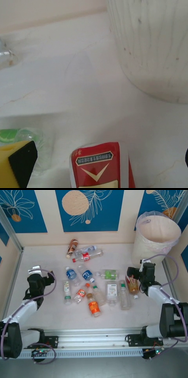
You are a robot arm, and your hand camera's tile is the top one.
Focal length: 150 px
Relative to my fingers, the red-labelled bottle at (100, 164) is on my left.
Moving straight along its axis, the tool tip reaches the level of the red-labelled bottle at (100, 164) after 3.4 cm.
